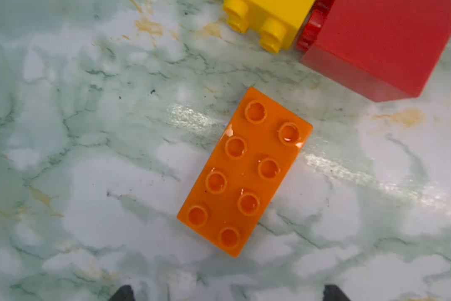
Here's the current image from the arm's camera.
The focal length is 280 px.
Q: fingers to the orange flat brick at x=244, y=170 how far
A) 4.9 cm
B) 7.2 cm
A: A)
